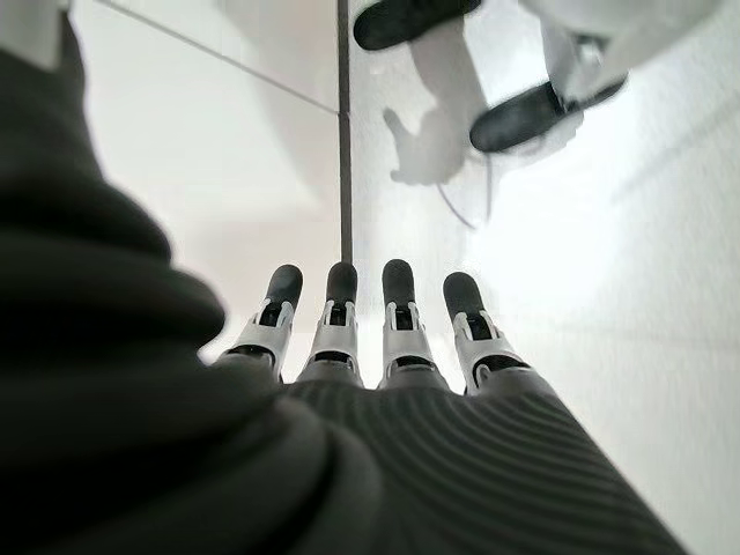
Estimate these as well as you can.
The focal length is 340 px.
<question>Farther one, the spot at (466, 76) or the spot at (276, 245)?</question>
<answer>spot at (466, 76)</answer>
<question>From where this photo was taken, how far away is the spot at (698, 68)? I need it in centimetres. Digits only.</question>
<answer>37.2</answer>
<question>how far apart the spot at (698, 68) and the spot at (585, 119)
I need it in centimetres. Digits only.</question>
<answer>12.1</answer>
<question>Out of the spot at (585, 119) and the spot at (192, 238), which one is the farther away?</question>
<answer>spot at (585, 119)</answer>
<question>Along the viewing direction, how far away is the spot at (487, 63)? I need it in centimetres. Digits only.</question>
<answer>43.8</answer>
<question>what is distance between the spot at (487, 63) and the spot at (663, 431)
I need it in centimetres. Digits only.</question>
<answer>53.3</answer>
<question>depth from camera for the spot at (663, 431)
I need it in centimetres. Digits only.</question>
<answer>44.7</answer>
